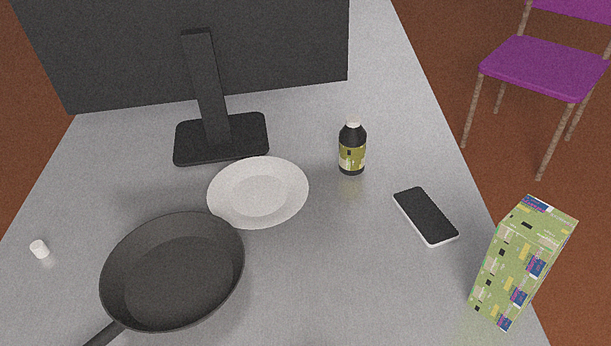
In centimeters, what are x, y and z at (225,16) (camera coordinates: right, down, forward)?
(-15.5, -30.2, 82.8)

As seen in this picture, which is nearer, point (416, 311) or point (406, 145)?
point (416, 311)

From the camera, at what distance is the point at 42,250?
787 mm

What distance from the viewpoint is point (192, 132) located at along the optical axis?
3.400 ft

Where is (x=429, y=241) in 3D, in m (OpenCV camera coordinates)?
(0.223, 0.122, 0.773)

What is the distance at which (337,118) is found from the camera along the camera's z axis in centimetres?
106.8

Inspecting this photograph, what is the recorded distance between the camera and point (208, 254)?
78.0 centimetres

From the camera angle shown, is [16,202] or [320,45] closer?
[320,45]

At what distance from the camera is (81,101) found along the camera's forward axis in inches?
35.53

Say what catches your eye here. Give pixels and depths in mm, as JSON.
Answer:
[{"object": "phone", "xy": [425, 217], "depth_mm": 813}, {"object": "box", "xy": [519, 259], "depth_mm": 557}, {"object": "bottle", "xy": [352, 146], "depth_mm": 861}, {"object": "monitor", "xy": [187, 60], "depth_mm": 848}]

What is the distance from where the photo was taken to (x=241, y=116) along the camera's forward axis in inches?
42.39

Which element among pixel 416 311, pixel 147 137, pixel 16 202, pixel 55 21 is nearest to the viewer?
pixel 416 311

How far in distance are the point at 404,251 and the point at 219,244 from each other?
338 millimetres

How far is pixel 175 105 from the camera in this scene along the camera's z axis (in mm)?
1144

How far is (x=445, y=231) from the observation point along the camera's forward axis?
2.580 ft

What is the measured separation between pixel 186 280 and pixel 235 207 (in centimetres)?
17.8

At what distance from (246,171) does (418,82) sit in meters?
0.56

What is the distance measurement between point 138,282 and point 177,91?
405mm
